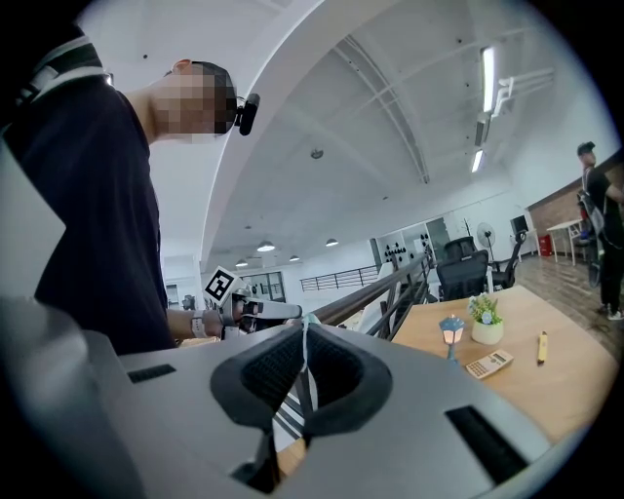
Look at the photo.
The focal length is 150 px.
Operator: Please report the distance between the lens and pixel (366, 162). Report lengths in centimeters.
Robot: 309.5 cm
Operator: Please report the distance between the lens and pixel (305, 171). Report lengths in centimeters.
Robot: 312.5 cm
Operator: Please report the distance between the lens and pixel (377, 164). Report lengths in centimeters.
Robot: 320.8 cm
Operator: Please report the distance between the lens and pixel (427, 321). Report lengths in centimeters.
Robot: 64.5 cm
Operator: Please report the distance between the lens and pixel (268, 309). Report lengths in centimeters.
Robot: 25.0 cm
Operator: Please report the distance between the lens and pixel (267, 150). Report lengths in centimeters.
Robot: 234.4 cm
